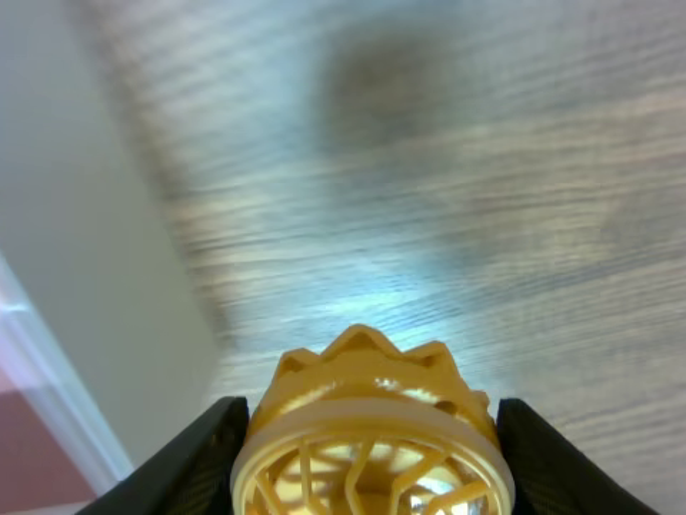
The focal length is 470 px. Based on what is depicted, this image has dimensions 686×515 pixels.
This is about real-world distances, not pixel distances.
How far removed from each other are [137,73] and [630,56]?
0.617ft

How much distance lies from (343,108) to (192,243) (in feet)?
0.300

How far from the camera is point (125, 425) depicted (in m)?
0.147

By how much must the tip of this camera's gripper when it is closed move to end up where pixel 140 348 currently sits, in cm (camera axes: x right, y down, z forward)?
(-7.5, -0.3, 6.9)

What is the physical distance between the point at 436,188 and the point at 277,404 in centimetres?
13.7

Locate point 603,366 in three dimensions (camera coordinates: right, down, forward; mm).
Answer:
(135, 57, 232)

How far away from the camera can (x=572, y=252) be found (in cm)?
20.5

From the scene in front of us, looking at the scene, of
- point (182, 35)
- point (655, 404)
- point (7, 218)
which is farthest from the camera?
point (655, 404)

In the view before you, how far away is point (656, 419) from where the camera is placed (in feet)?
0.806

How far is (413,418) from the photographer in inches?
2.93

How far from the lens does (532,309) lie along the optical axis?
0.718 feet

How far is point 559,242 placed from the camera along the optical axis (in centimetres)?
20.3

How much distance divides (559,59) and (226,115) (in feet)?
0.428

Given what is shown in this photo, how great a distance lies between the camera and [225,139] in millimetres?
191

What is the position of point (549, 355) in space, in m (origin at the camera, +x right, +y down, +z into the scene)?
(0.105, 0.050, 0.230)

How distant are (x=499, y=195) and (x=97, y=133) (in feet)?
0.513

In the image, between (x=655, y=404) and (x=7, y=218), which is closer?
(x=7, y=218)

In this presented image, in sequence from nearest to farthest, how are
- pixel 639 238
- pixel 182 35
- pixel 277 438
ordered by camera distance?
pixel 277 438, pixel 182 35, pixel 639 238

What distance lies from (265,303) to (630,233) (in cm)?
17.1

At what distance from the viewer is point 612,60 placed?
168mm

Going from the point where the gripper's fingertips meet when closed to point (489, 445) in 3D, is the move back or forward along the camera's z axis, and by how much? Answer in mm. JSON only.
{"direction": "back", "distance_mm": 17}

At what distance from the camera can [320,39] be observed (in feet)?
0.565

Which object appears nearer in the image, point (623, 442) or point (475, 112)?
point (475, 112)

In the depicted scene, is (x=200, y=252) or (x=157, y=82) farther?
(x=200, y=252)

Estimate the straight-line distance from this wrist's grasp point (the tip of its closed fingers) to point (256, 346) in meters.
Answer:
0.151

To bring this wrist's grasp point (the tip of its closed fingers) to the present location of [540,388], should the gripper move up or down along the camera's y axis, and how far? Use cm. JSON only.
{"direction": "down", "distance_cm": 3.5}

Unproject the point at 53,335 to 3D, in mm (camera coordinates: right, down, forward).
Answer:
(-78, 21, 128)
